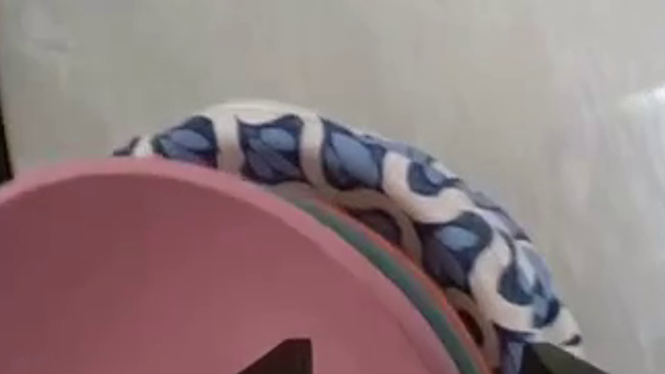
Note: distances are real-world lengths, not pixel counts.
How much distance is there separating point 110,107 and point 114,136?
0.49 inches

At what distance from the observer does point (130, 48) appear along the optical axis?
286 millimetres

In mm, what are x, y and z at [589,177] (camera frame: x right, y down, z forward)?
(85, -3, 221)

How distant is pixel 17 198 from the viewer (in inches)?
5.73

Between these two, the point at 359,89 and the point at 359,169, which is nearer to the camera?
the point at 359,169

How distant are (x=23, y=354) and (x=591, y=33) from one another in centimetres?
19.8

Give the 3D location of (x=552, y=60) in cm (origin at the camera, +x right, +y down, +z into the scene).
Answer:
(7.4, -4.2, 23.0)

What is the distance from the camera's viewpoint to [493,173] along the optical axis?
23.1 cm

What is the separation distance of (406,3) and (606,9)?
0.068 m

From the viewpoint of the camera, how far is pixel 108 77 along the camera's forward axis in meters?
0.289

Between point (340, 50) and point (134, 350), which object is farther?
point (340, 50)

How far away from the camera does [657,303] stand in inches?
8.22

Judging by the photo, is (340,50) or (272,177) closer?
(272,177)

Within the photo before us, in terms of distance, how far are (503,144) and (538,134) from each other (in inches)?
0.47

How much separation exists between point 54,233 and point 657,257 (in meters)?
0.177

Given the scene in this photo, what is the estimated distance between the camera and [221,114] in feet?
0.649

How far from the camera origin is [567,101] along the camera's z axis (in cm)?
22.6

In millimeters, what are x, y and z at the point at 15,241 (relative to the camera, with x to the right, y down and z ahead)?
(-72, 13, 155)

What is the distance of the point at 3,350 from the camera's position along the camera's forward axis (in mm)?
170

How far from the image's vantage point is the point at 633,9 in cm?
22.3

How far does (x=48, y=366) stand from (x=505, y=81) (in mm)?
169
